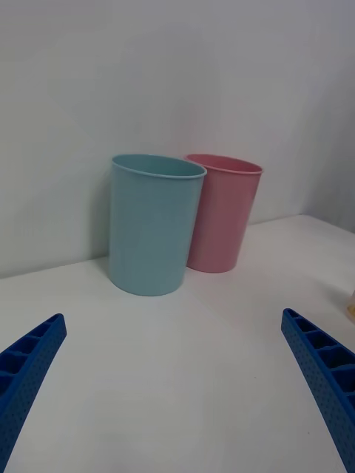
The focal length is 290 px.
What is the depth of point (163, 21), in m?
0.503
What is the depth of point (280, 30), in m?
0.668
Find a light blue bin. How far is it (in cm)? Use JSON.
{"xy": [153, 212], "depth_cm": 44.1}
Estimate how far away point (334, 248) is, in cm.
81.7
